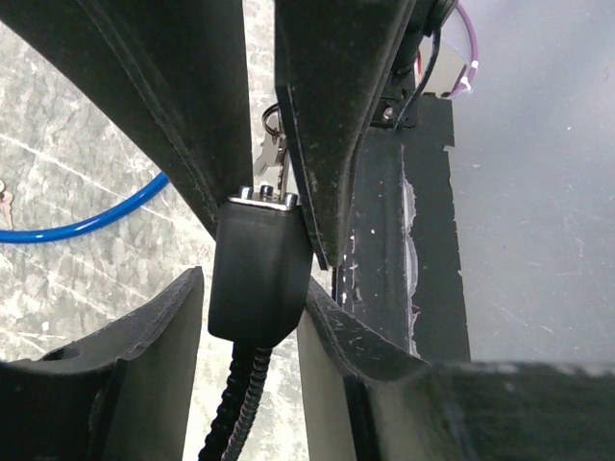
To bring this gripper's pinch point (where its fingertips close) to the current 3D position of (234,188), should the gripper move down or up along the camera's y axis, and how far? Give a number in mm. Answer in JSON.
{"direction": "up", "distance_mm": 28}

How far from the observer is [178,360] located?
71 millimetres

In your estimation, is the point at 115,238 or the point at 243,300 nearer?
the point at 243,300

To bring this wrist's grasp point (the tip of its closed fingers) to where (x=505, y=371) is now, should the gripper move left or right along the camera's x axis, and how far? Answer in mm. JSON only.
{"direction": "right", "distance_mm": 36}

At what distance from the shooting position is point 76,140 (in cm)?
42.3

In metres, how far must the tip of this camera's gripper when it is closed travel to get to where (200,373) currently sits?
0.061

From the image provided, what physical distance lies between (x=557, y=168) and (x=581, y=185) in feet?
0.100

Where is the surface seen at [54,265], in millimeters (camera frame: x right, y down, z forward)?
(-238, 33, 368)

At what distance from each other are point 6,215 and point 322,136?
1.414ft

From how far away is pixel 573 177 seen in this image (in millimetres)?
486

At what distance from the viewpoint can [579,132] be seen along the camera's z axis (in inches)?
20.27

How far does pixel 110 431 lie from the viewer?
0.153ft

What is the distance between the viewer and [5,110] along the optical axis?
425mm

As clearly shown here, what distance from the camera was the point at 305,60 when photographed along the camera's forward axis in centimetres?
5.5

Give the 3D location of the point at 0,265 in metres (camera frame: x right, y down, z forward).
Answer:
(-0.287, 0.033, 0.360)

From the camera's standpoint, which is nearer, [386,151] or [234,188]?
[234,188]

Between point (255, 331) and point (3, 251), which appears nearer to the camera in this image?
point (255, 331)

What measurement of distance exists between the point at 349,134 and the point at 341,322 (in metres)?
0.048

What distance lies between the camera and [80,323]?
1.154 ft

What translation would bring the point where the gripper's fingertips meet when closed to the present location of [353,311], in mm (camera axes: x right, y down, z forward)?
(62, 57, 243)

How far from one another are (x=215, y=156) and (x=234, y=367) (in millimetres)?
52

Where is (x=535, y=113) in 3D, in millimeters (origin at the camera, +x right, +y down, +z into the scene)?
(269, -138, 516)

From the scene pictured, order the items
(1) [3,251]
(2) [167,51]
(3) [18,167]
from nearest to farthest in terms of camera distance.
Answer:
(2) [167,51] → (1) [3,251] → (3) [18,167]

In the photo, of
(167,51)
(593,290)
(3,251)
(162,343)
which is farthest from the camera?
(593,290)

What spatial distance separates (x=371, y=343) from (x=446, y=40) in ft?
1.818

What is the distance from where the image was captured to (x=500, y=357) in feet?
1.285

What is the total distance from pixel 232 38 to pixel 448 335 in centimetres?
36.8
